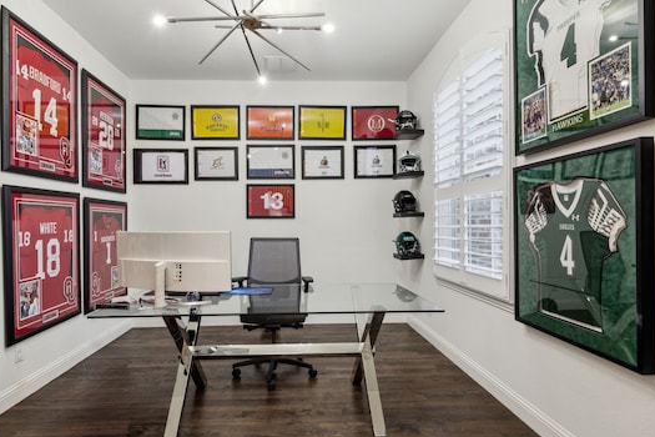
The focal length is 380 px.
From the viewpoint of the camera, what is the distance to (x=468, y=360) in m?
3.06

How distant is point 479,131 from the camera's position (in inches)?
115

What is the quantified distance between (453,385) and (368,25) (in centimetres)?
298

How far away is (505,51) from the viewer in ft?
8.52

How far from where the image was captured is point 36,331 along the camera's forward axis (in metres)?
2.58

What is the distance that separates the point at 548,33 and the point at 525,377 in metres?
2.00

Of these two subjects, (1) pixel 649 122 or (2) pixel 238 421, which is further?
(2) pixel 238 421

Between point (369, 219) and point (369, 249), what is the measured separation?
0.36 meters

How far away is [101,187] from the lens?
11.8 feet

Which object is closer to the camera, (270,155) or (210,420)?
(210,420)

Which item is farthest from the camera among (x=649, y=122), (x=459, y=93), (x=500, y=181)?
(x=459, y=93)

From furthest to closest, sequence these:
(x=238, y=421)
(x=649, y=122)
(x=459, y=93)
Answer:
(x=459, y=93), (x=238, y=421), (x=649, y=122)

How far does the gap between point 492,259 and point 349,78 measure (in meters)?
2.76

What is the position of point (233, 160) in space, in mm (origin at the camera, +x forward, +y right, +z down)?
(4453, -1124, -690)

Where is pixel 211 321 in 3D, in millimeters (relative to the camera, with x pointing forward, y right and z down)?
(4334, -1372, 1214)

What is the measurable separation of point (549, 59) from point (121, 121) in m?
4.04

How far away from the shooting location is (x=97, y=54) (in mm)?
3619

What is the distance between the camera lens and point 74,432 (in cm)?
211

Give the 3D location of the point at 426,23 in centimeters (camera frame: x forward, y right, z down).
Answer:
(332, 83, -166)

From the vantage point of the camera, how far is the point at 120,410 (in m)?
2.37

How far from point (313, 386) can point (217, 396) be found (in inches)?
27.5

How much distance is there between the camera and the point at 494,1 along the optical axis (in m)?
2.74

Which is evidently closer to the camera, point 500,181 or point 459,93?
point 500,181
